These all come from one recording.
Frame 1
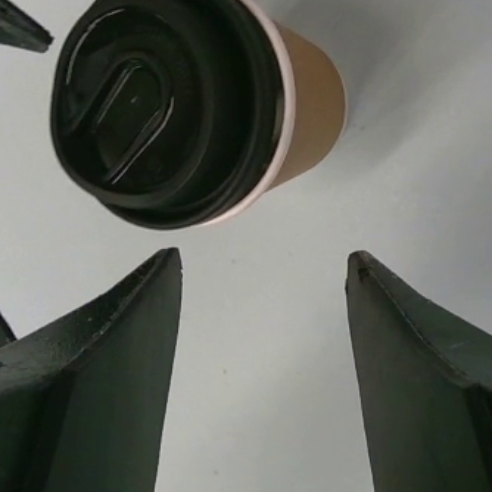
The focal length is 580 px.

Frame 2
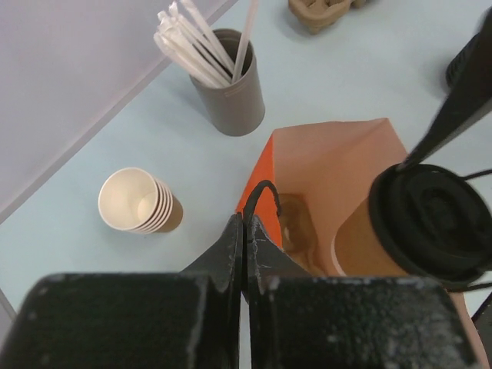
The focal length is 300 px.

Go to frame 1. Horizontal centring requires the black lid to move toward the right.
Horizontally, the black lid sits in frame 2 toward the right.
